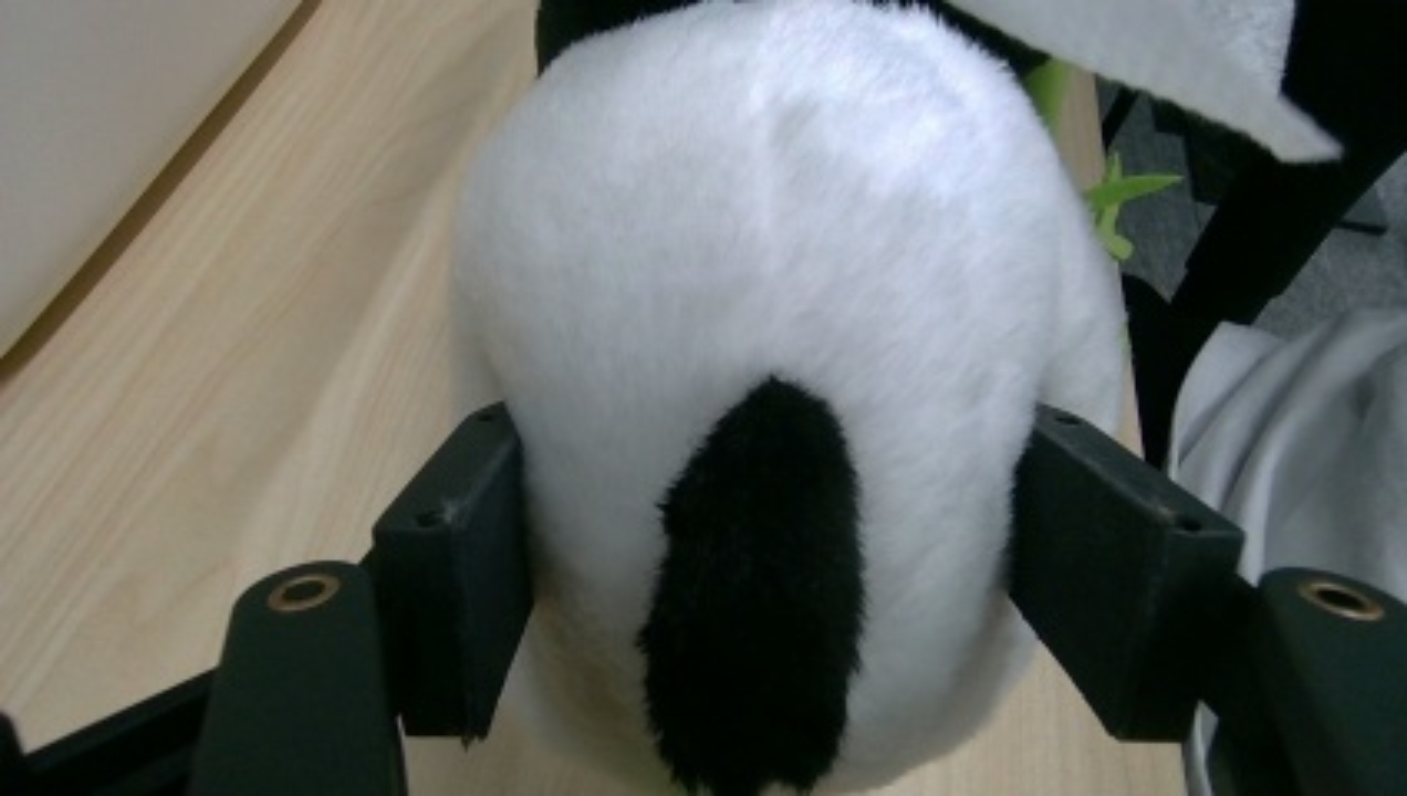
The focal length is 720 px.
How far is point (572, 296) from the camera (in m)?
0.092
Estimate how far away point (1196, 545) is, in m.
0.064
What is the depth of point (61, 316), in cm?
21.3
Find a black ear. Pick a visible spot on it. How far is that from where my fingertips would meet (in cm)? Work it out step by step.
Where the fingertips would meet: at (765, 446), depth ≈ 11.4 cm
Black ear: at (754, 598), depth ≈ 6.9 cm
Ahead = object depth - fingertip depth = 6.9 - 11.4 = -4.5 cm
Right of the fingertips ≈ -0.5 cm
Down from the fingertips ≈ 1.2 cm
Distance = √(ahead² + right² + down²) = √((-4.5)² + (-0.5)² + 1.2²) = 4.7 cm
